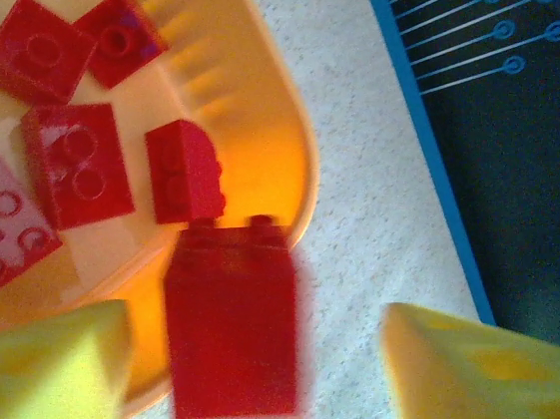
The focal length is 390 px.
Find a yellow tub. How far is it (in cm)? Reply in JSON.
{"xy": [300, 170], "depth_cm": 18.9}
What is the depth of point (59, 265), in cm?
16.3
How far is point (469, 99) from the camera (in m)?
0.431
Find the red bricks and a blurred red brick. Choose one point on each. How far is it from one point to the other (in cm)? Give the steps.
Red bricks: pixel (77, 165), depth ≈ 15.1 cm
Blurred red brick: pixel (232, 325), depth ≈ 9.0 cm
Offset across the image ≈ 7.5 cm
Depth offset = 15.1 - 9.0 = 6.1 cm
Total distance = √(offset across the image² + depth offset²) = √(7.5² + 6.1²) = 9.7 cm
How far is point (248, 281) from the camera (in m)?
0.089
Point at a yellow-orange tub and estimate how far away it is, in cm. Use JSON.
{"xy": [271, 110], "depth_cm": 19.3}
